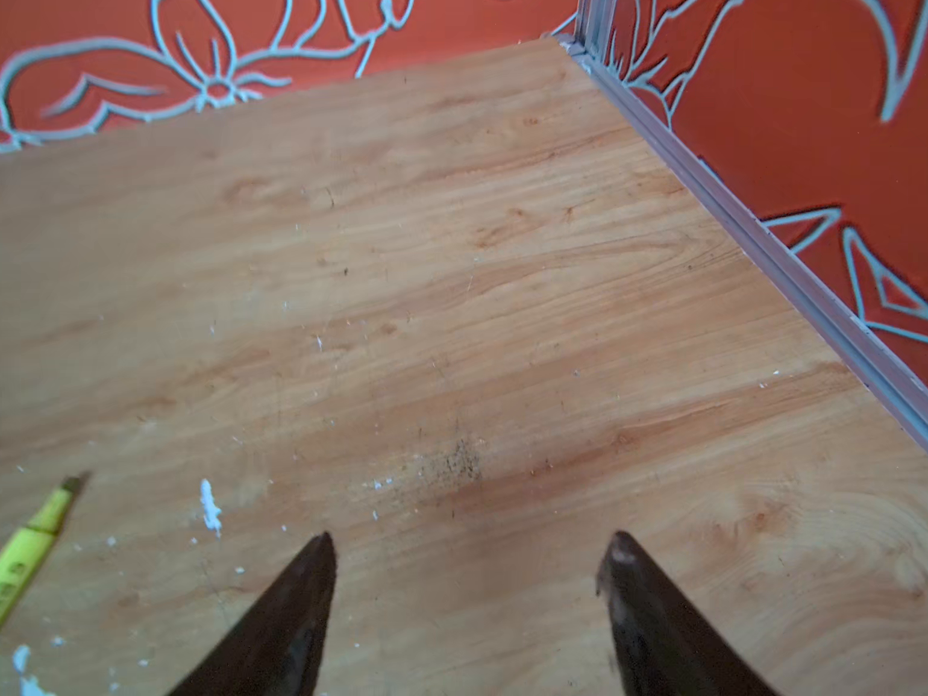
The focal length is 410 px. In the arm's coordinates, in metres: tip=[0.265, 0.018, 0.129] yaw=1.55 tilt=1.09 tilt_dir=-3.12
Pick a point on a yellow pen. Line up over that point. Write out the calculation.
Yellow pen: pixel (35, 543)
Spot straight below the gripper: (488, 593)
Gap right in the image ≈ -0.228 m
Gap up in the image ≈ 0.022 m
Image right, in the arm's axes = (cos(yaw), sin(yaw)) = (cos(1.55), sin(1.55)) = (0.021, 1.000)
Image up, in the arm's axes = (-sin(yaw), cos(yaw)) = (-1.000, 0.021)
Move = gap right × image right + gap up × image up = -0.228 × (0.021, 1.000) + 0.022 × (-1.000, 0.021) = (-0.027, -0.228) m
Target = tip + move = (0.265, 0.018) + (-0.027, -0.228) = (0.238, -0.210) m
Distance to move = √((-0.027)² + (-0.228)²) = 0.230 m
Lined up to begin with (within 0.02 m)? 0.230 ≥ 0.02, so no
